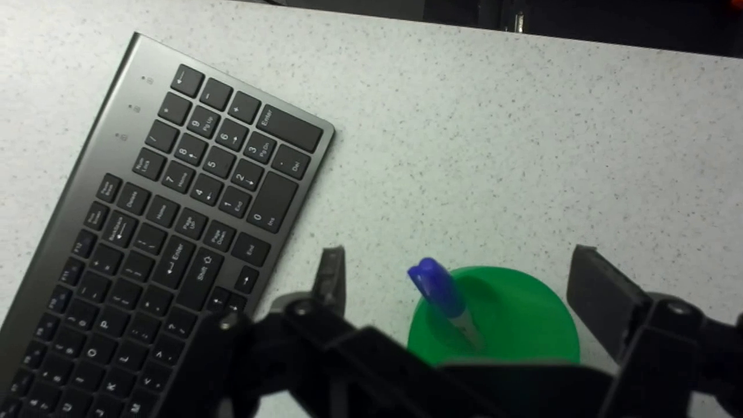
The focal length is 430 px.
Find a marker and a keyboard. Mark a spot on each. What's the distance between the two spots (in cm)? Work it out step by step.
Marker: at (440, 290), depth ≈ 16.5 cm
Keyboard: at (165, 229), depth ≈ 26.9 cm
Offset in the image plane ≈ 15.8 cm
Depth offset = 26.9 − 16.5 = 10.4 cm
Total distance = √(offset in the image plane² + depth offset²) = √(15.8² + 10.4²) = 18.9 cm
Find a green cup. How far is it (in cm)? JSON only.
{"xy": [525, 313], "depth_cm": 19.6}
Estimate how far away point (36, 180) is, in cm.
28.6
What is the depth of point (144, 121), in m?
0.265
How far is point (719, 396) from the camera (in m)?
0.114
